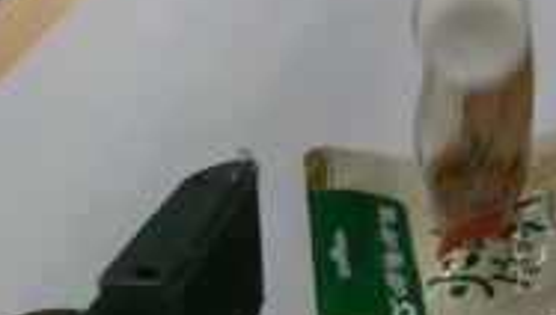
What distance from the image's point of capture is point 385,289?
10.55 inches

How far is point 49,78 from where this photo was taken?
43.2 cm

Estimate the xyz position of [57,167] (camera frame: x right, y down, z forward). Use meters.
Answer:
(-0.122, 0.006, 0.389)

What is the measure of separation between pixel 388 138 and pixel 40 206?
7.64 inches

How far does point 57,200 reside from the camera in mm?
376

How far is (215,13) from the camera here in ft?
1.399

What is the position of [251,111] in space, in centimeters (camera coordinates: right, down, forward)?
(-1.3, -2.6, 37.5)

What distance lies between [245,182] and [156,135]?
294 mm

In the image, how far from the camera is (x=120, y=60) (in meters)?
0.424

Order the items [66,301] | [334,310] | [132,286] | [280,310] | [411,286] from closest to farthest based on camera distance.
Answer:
[132,286] → [334,310] → [411,286] → [280,310] → [66,301]

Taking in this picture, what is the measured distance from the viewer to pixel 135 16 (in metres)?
0.444

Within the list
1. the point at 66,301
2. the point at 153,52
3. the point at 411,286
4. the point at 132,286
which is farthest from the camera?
the point at 153,52

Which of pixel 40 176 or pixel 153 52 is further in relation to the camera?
pixel 153 52

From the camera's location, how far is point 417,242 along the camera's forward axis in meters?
0.290

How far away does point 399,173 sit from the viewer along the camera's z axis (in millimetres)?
318

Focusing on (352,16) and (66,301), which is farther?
(352,16)

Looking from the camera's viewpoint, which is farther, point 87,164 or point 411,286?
point 87,164

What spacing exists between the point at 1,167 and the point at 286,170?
17.1 centimetres

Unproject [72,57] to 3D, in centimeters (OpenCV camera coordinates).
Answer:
(-12.8, -6.3, 43.7)

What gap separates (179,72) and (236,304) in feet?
1.074

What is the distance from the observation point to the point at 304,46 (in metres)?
0.392

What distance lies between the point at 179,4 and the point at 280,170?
0.512 ft

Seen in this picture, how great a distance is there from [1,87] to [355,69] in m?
0.227
